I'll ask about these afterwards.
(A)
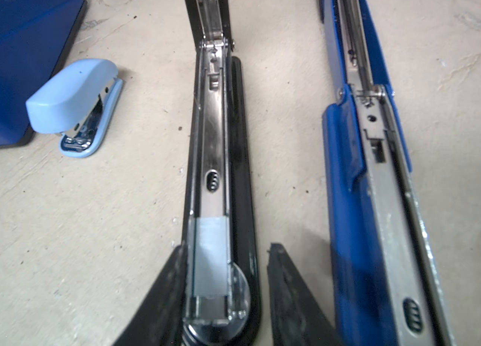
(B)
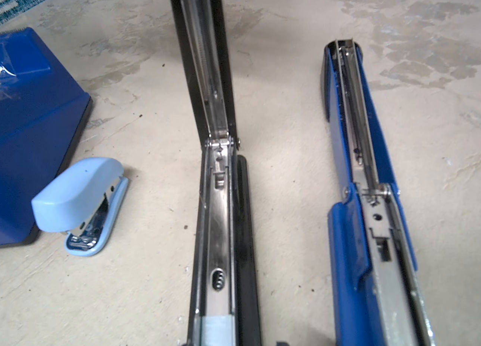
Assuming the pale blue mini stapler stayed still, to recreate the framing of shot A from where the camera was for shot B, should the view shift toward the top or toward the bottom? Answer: toward the bottom
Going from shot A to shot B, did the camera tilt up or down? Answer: up
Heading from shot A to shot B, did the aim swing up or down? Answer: up
